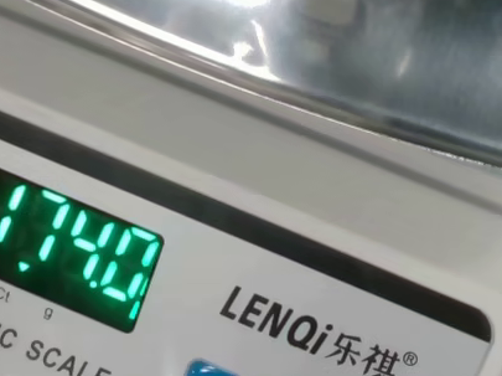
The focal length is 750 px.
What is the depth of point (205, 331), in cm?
17.8
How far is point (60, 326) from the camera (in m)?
0.184
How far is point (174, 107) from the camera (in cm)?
17.9
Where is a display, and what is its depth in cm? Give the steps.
Position in the image: (78, 250)
Edge pixels: (1, 280), (40, 186)
Size in pixels = √((40 − 1)² + (280 − 186)²) = 102 px
Real size ≈ 2.5 cm
Depth = focal length × real size / size in pixels = 750 × 2.5 / 102 = 18.4 cm
